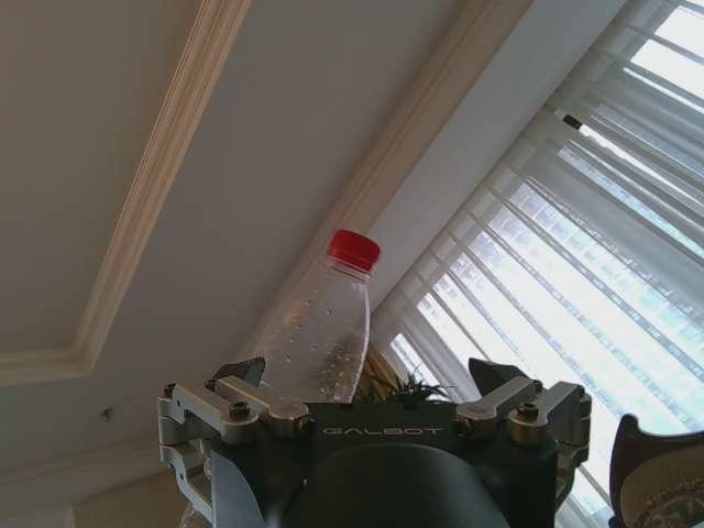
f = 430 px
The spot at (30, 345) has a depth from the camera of 1990 millimeters.
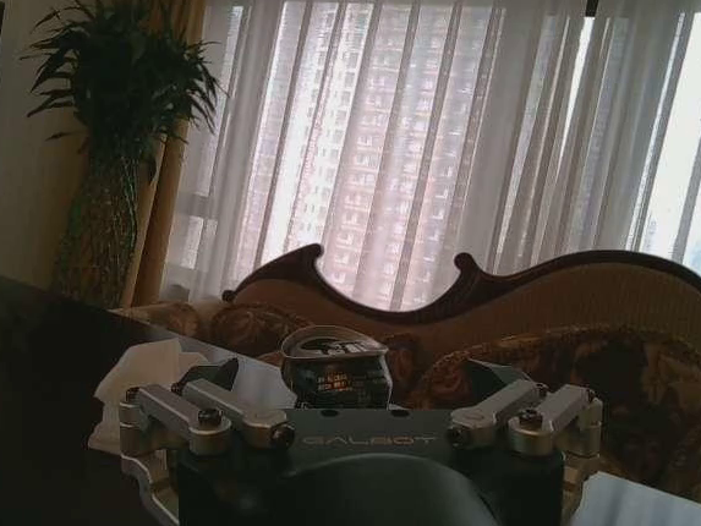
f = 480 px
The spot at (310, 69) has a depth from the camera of 2462 millimeters.
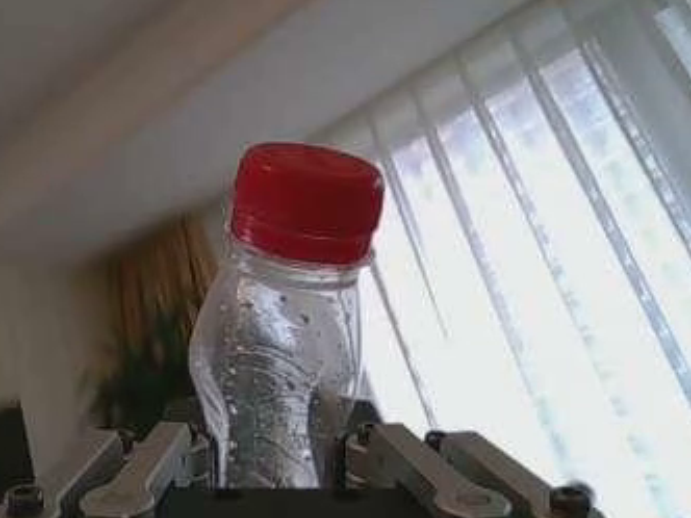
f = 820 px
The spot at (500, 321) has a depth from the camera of 2715 millimeters.
